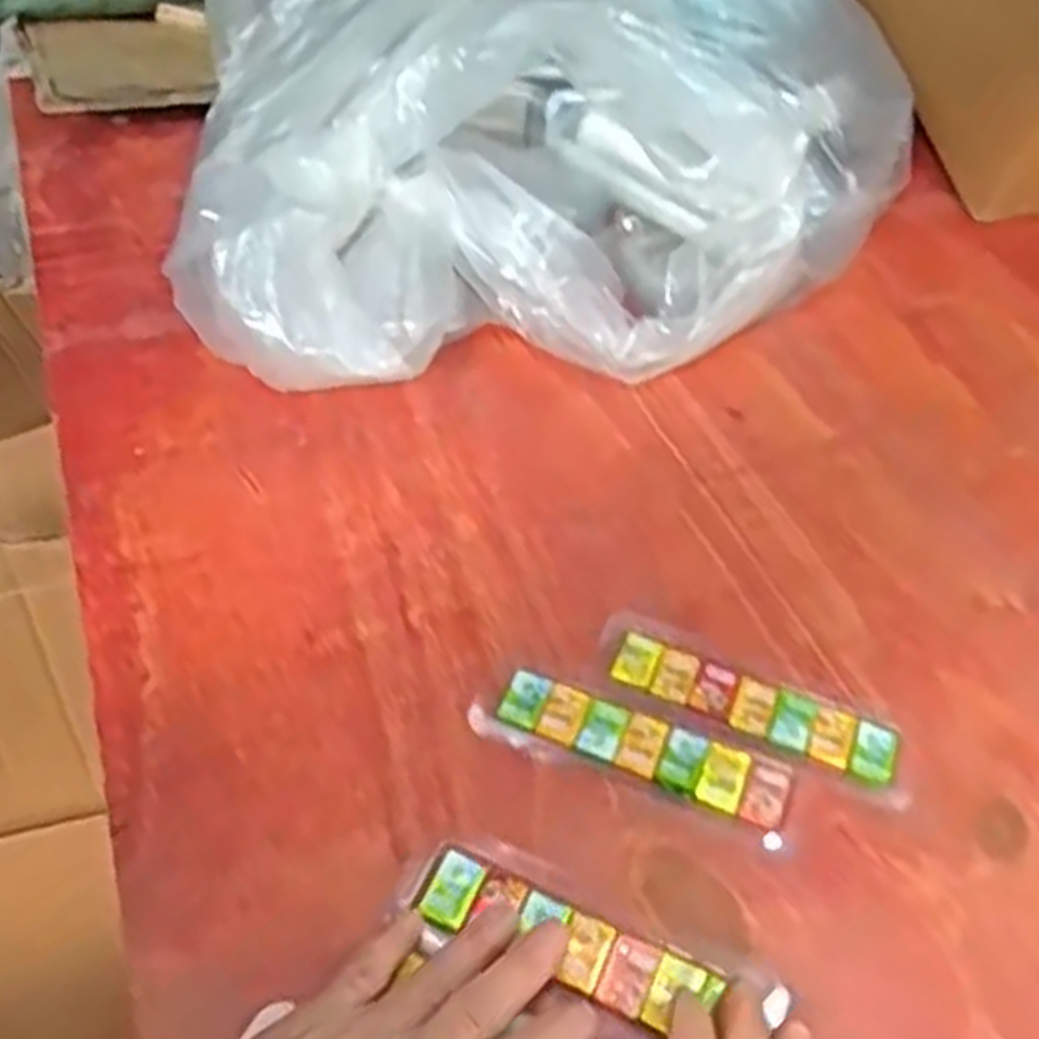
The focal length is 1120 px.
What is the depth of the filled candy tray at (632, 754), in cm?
45.3
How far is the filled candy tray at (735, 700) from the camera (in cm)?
47.1
